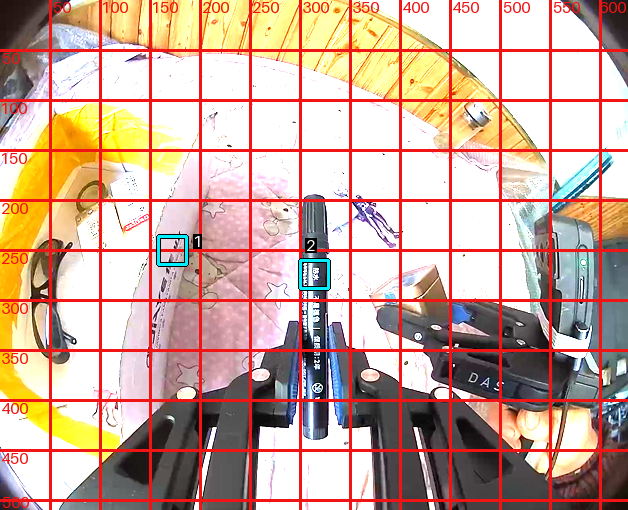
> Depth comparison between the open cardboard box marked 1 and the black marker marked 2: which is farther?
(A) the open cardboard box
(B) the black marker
A
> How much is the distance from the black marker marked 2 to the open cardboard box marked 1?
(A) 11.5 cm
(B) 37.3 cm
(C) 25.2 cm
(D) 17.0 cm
A
